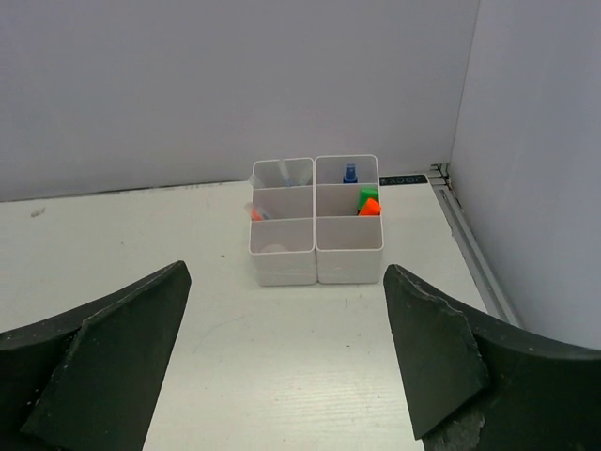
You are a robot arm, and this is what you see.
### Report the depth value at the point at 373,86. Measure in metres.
The depth is 0.694 metres.

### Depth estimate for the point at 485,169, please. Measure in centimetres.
The depth is 60.9 centimetres.

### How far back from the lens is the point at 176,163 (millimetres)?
Its depth is about 813 millimetres.

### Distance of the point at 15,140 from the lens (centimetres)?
That's 78.1 centimetres.

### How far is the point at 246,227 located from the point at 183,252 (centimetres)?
It comes to 11.9 centimetres.

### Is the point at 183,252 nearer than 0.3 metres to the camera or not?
Nope.

